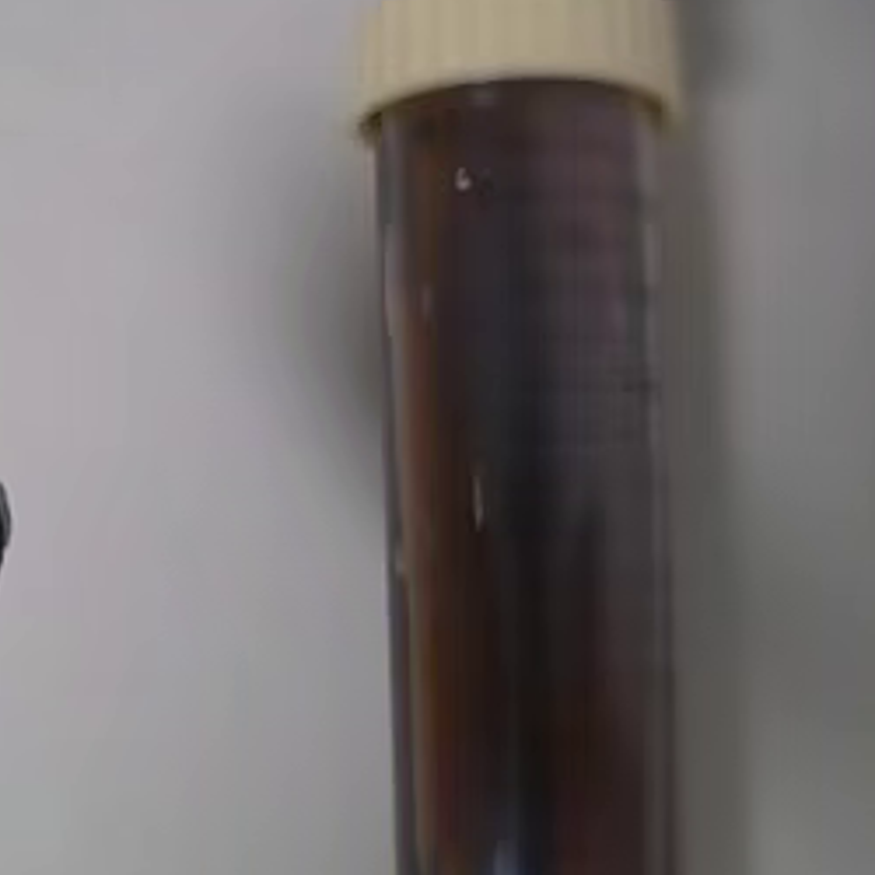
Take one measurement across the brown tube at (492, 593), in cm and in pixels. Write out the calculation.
True span ≈ 2.6 cm
Edge pixels: (390, 593), (670, 593)
Span in pixels = 670 - 390 = 280 px
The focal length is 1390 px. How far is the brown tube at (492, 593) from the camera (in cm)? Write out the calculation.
Distance = focal length × true span / span in pixels = 1390 × 2.6 / 280 = 12.9 cm
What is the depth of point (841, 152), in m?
0.148
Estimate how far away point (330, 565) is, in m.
0.146
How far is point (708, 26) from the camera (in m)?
0.152
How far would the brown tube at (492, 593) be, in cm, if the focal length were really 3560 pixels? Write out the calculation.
Distance = focal length × true span / span in pixels = 3560 × 2.6 / 280 = 33.1 cm
